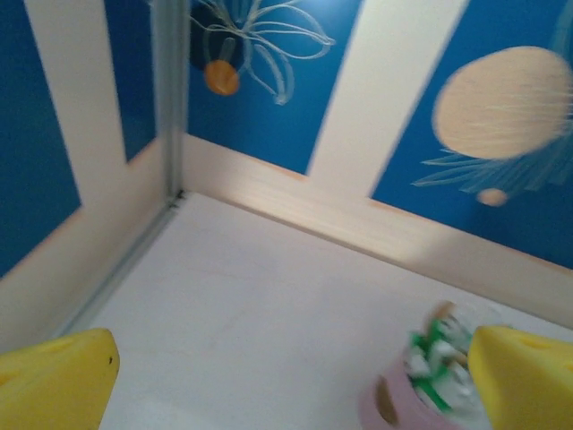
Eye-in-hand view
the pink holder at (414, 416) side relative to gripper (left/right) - right
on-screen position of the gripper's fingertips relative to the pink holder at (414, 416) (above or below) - above
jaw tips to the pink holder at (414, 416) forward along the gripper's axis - 0.191 meters
